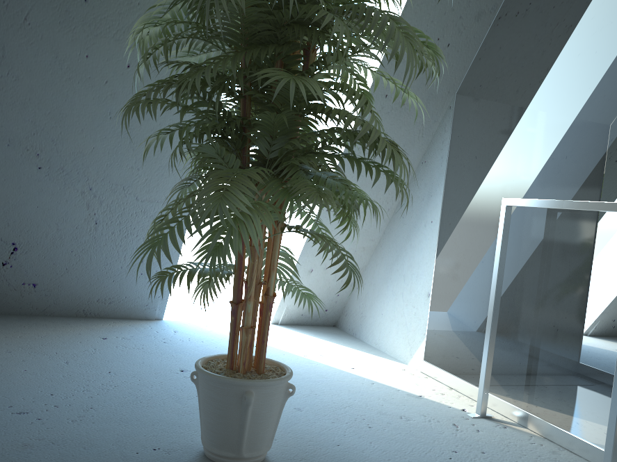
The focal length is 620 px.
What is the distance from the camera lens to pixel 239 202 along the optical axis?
1300 mm

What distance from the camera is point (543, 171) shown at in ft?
7.86

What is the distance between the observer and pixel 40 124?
258 cm

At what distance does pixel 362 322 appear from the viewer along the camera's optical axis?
3.63 metres

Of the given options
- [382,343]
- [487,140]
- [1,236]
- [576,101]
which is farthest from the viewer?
[382,343]

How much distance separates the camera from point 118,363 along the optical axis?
2.58 metres

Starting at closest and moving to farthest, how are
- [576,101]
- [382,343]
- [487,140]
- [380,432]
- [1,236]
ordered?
[380,432] < [576,101] < [487,140] < [1,236] < [382,343]

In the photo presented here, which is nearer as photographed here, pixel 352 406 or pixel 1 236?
pixel 352 406

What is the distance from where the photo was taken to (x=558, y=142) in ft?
7.67

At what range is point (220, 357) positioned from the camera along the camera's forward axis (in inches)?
74.0

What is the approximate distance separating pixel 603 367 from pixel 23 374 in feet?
6.76

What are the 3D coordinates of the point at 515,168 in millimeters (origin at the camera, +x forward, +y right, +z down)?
(2541, 848, -256)

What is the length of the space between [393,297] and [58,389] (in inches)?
70.6

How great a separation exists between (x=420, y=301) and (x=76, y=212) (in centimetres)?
173

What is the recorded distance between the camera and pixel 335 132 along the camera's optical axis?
5.12 feet

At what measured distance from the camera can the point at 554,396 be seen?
225cm

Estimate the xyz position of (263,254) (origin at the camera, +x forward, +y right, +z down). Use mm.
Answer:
(1766, -130, 68)

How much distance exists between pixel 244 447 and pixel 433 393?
1221 mm

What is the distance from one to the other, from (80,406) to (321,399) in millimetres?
891

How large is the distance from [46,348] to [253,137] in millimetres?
1625

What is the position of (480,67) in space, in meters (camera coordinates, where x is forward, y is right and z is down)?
(2.82, 0.78, -0.74)

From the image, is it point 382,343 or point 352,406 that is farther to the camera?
point 382,343

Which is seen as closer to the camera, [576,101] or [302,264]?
[576,101]
